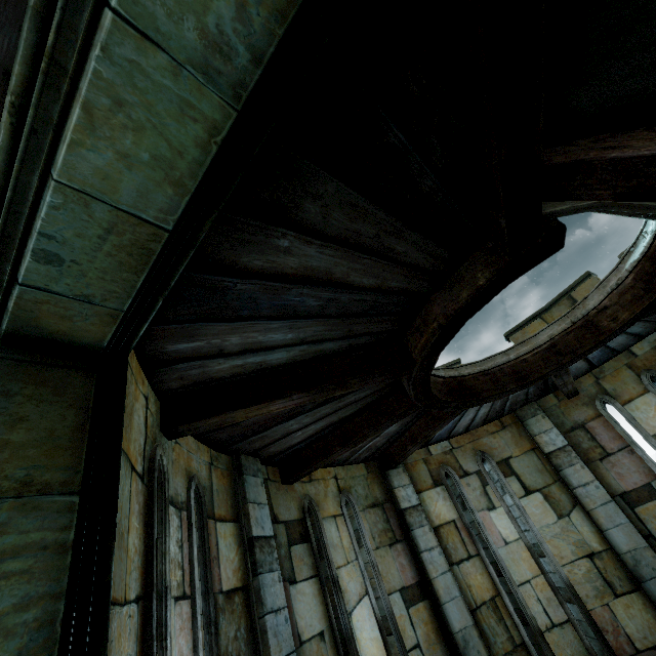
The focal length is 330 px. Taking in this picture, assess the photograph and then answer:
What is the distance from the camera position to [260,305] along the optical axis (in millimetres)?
2518

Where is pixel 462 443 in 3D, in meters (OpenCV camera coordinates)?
(3.07, 2.62, 7.46)

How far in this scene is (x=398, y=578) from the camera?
5484mm

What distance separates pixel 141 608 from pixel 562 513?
7470 millimetres

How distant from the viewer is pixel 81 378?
59.9 inches

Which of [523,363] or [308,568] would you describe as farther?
[523,363]

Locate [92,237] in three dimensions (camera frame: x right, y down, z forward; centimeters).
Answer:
(-87, -34, 122)

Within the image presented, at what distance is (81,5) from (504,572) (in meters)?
8.31

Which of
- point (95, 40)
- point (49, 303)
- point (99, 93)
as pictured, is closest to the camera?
point (95, 40)

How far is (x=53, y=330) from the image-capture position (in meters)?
1.47

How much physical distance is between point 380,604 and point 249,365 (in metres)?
4.74

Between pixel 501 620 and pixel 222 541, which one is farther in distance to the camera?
pixel 501 620

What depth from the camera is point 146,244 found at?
1.30 m

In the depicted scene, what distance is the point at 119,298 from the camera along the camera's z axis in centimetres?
145

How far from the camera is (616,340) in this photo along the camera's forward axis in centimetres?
595

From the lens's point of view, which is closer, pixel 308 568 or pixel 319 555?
pixel 308 568

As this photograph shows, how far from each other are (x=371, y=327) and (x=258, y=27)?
8.20ft

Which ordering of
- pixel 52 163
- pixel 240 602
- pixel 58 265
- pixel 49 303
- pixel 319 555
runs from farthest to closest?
pixel 319 555 → pixel 240 602 → pixel 49 303 → pixel 58 265 → pixel 52 163

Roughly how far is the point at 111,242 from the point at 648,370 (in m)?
8.67

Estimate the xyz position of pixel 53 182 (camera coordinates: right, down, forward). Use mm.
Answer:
(-884, -468, 1058)

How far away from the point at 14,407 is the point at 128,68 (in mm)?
1291

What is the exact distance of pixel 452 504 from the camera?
6.67m

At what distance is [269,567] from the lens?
383cm
